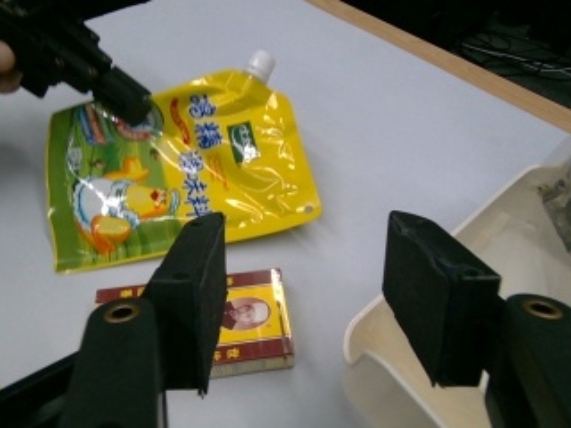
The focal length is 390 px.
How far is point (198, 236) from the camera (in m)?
0.09
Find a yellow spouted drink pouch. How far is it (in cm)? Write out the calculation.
Location: (211, 157)
Opposite edges: (48, 206), (296, 133)
Size in the image = √((296 − 48)² + (206 − 133)²) = 259 px
Real size ≈ 19.8 cm
Distance = focal length × real size ÷ size in the image = 390 × 19.8 ÷ 259 = 29.8 cm
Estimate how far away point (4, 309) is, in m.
0.27
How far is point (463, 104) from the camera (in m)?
0.41
